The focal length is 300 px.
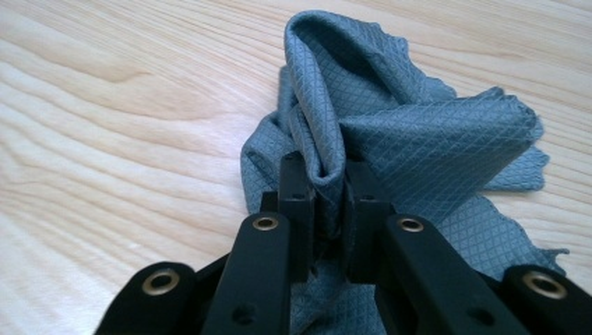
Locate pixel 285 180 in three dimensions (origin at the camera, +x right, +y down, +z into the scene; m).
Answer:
(-0.003, 0.004, 0.084)

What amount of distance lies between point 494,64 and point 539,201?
0.238 ft

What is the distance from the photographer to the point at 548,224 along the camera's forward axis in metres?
0.11

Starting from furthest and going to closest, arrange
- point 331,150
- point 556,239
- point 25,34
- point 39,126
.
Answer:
point 25,34 → point 39,126 → point 556,239 → point 331,150

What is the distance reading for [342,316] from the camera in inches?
3.46

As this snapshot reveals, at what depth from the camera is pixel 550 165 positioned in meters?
0.12

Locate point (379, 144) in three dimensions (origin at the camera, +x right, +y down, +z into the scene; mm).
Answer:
(25, -7, 92)

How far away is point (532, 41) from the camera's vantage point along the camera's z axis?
0.513 ft

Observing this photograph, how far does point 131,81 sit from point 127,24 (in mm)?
46

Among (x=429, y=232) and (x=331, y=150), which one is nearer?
(x=429, y=232)

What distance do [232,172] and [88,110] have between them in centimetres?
8.3

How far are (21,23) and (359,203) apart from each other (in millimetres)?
223

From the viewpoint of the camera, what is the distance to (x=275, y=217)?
0.237 ft

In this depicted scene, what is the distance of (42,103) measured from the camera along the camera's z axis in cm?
14.7

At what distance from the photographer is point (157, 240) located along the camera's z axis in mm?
113

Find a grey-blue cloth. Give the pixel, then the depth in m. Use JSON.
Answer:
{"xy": [412, 133], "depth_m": 0.086}

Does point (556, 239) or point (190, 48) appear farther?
point (190, 48)

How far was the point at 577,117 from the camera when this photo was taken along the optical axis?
133 mm
